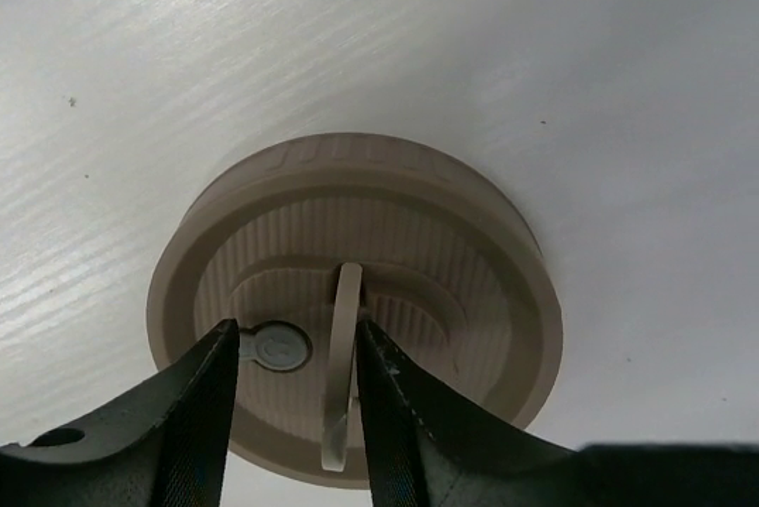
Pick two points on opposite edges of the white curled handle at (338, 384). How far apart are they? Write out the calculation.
Physical size: about 5.5 cm
Edges: (331, 470), (350, 263)
Size in pixels = sqrt((350 - 331)^2 + (470 - 263)^2) = 208 px
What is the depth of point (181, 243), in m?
0.14
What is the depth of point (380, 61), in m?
0.13
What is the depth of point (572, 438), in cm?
18.0
